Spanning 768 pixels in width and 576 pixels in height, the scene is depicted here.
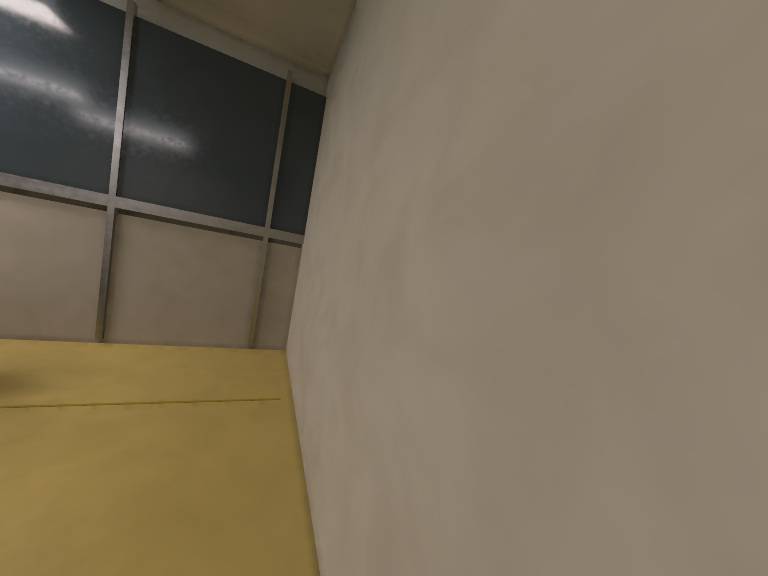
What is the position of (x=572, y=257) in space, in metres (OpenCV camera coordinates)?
(0.247, -0.040, 0.355)

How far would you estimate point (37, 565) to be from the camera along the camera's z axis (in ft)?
3.101

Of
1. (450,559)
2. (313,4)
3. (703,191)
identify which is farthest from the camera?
(313,4)

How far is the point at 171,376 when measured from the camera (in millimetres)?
2269

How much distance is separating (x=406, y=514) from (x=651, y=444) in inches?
21.22

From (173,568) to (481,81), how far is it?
6.008ft

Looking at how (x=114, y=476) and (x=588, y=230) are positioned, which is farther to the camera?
(x=114, y=476)

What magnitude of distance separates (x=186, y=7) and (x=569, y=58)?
367.1 centimetres

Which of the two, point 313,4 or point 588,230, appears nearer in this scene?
point 588,230

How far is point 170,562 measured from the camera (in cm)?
102.4

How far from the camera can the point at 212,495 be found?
1.314 m

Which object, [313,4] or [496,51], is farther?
[313,4]

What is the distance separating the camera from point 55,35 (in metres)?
2.187

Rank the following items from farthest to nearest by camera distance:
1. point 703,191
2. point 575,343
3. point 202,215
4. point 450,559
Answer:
point 202,215
point 450,559
point 575,343
point 703,191

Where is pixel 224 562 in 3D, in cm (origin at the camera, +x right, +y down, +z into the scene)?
(-62.0, 106.8, 105.6)

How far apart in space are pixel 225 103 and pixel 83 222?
1.692 metres

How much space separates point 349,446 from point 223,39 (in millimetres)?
3761

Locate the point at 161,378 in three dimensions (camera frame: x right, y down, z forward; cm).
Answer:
(-181.4, 73.8, 221.2)

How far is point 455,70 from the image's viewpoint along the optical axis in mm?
676

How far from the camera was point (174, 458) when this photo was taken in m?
1.481

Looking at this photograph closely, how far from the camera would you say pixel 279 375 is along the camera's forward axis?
264.0 cm

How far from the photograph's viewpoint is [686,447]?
0.794 feet

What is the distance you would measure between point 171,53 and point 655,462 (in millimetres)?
3873
